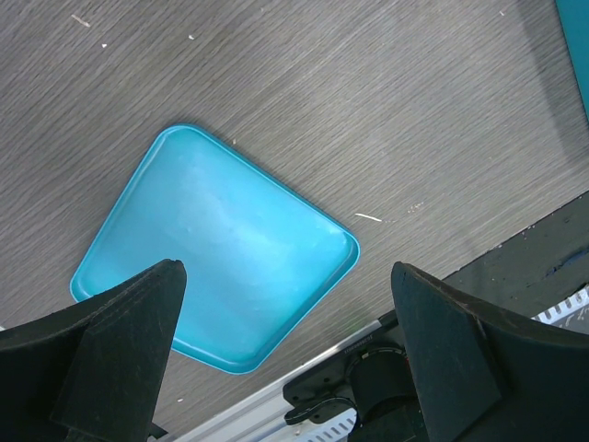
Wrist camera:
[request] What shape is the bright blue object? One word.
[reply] Rectangular
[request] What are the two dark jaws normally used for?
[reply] They are used for gripping and holding objects.
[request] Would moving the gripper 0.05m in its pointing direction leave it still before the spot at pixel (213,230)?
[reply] yes
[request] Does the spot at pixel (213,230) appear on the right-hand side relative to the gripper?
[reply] no
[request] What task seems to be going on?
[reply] The gripper seems to be reaching for a shallow blue tray-like object.
